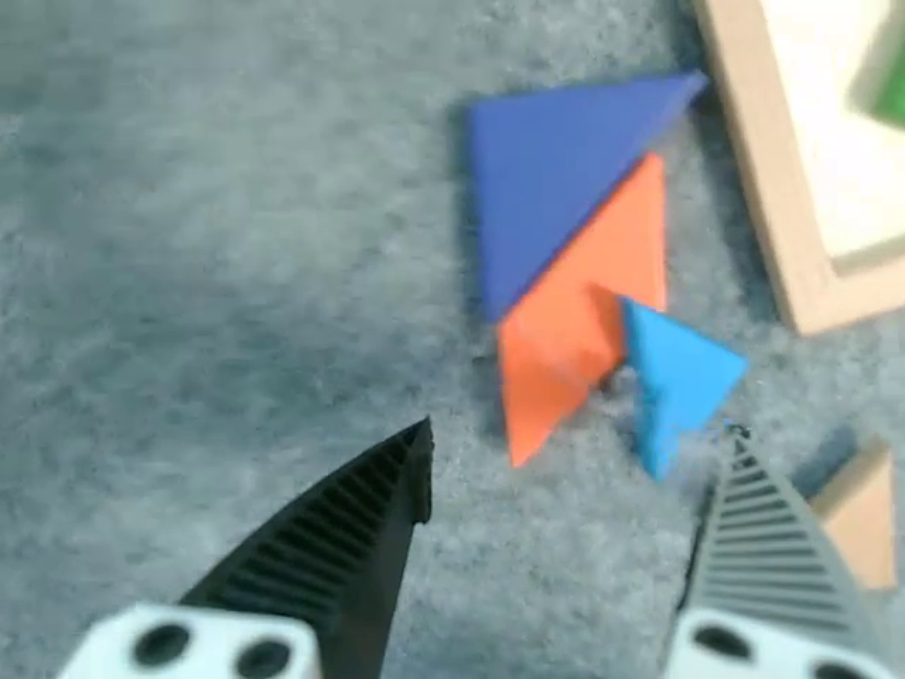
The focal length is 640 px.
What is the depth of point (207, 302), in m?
0.16
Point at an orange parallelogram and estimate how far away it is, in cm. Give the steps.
Pixel: (560, 340)
Edges: (543, 274), (624, 344)
Span in the image = sqrt((624 - 543)^2 + (344 - 274)^2) = 107 px
Actual span: about 2.3 cm
Distance from the camera = focal length * actual span / span in the image = 640 * 2.3 / 107 = 13.8 cm
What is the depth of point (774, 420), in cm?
14.5
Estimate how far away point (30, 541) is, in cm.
18.8
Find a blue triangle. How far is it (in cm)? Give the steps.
Pixel: (555, 149)
Edges: (485, 101), (602, 202)
Span in the image = sqrt((602 - 485)^2 + (202 - 101)^2) = 155 px
Actual span: about 3.2 cm
Distance from the camera = focal length * actual span / span in the image = 640 * 3.2 / 155 = 13.2 cm
